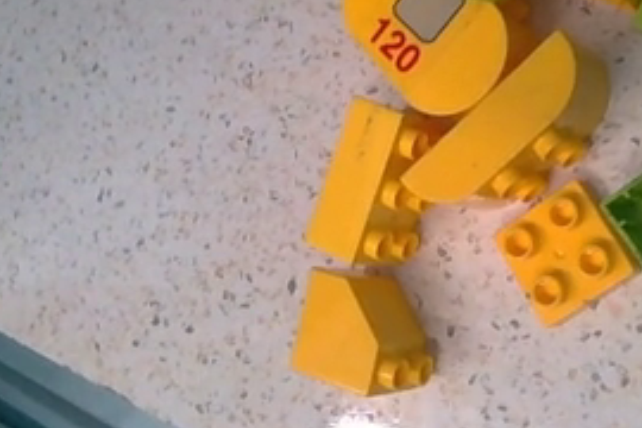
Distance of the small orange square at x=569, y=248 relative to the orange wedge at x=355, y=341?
The estimated distance from the small orange square at x=569, y=248 to the orange wedge at x=355, y=341 is 6.7 cm.
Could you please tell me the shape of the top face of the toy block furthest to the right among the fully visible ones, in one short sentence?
Its top face is square.
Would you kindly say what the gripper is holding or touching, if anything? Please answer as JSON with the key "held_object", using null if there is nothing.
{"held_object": null}
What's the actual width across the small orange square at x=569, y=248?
A grasp on the small orange square at x=569, y=248 requires a jaw opening of about 3.2 cm.
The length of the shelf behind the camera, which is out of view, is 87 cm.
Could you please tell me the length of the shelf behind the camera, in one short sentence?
The shelf behind the camera is 87 cm long.
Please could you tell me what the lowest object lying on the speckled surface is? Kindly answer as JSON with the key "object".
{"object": "yellow toy building block with a sloped top"}
